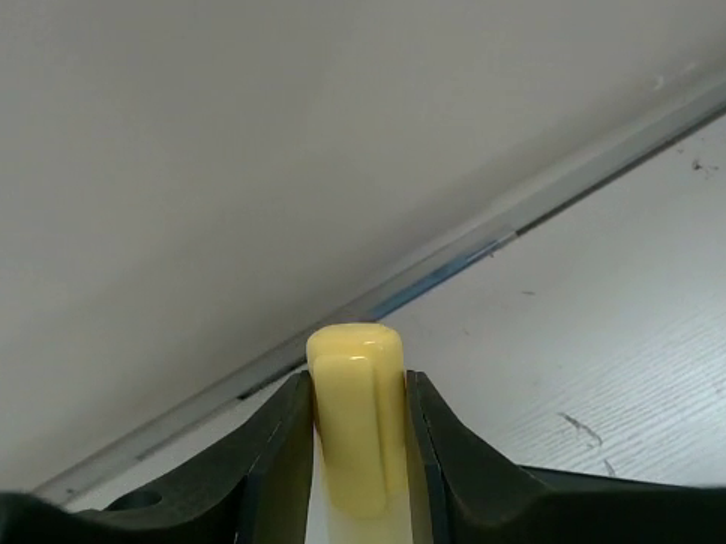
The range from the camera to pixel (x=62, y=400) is thirty-six centimetres.
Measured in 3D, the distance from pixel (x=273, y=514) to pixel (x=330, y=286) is thirty-one centimetres.
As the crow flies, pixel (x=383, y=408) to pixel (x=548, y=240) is twenty-seven centimetres.
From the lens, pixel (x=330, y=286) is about thirty-nine centimetres away.
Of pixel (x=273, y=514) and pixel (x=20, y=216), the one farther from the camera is pixel (x=20, y=216).
